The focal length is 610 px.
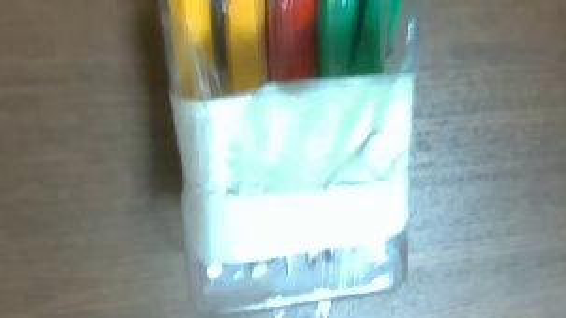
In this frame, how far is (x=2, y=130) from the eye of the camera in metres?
0.17

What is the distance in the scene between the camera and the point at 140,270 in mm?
203

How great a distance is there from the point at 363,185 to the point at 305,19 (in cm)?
4.8

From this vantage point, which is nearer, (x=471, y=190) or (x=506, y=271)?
(x=471, y=190)

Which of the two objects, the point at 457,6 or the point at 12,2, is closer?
the point at 12,2

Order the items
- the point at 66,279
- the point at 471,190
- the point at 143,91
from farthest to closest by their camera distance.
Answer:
the point at 471,190 → the point at 66,279 → the point at 143,91

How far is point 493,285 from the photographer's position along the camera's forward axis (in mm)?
258

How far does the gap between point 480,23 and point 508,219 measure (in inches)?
3.38

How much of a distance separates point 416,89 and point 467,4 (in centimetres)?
3.1

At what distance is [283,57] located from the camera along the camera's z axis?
0.17m

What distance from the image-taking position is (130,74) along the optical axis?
173 millimetres

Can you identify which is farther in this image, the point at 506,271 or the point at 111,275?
the point at 506,271

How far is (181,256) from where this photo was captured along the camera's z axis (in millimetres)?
205

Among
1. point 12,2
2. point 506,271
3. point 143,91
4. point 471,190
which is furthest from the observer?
point 506,271

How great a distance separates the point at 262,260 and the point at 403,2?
0.269 feet

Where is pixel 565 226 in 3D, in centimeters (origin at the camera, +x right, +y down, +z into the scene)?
(11.9, 2.8, 25.4)

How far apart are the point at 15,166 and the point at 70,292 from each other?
0.05m

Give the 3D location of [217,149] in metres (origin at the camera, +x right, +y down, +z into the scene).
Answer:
(-0.017, -0.002, 0.158)

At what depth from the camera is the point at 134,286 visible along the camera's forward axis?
0.21 metres

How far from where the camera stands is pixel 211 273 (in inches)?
6.86

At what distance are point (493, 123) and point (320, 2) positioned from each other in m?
0.09

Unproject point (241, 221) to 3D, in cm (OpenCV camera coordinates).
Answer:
(-1.1, 1.7, 16.6)

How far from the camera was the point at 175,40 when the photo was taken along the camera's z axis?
0.16m
